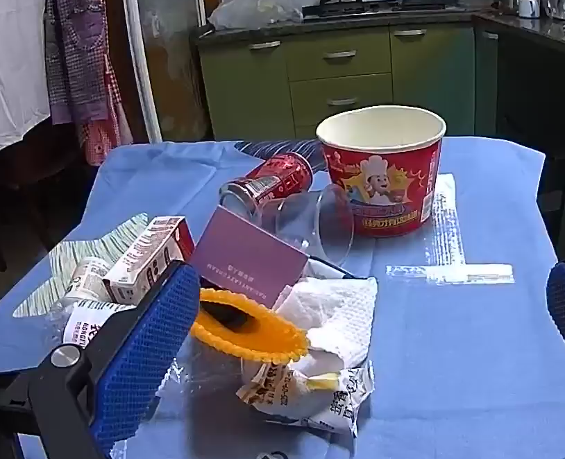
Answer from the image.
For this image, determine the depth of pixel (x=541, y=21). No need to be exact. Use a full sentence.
Along the camera's viewing axis, pixel (x=541, y=21) is 121 centimeters out.
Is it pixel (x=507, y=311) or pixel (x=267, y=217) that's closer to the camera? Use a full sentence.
Between pixel (x=507, y=311) and pixel (x=267, y=217), the lens is nearest to pixel (x=507, y=311).
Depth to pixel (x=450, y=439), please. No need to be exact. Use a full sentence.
From where the picture was taken, pixel (x=450, y=439) is about 23 centimeters away.
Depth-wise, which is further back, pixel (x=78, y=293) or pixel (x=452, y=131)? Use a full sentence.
Between pixel (x=452, y=131) and pixel (x=78, y=293), the one that lies farther from the camera is pixel (x=452, y=131).
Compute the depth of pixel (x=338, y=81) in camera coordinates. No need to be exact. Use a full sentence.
The camera sees pixel (x=338, y=81) at a depth of 178 centimeters.
